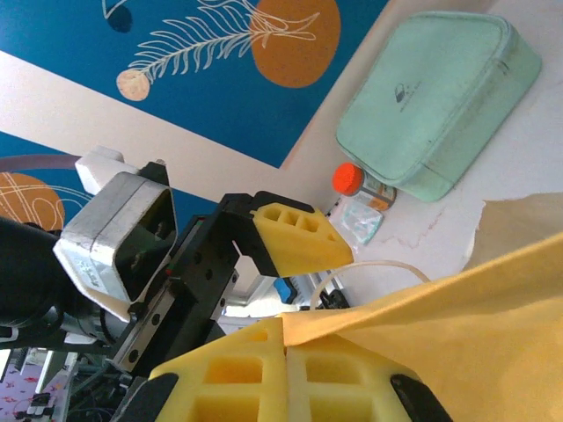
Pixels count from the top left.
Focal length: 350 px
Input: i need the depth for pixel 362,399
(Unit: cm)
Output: Approximately 5.9 centimetres.
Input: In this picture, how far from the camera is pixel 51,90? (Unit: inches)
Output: Approximately 20.5 inches.
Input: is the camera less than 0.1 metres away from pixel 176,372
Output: Yes.
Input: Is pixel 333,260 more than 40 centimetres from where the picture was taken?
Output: No.
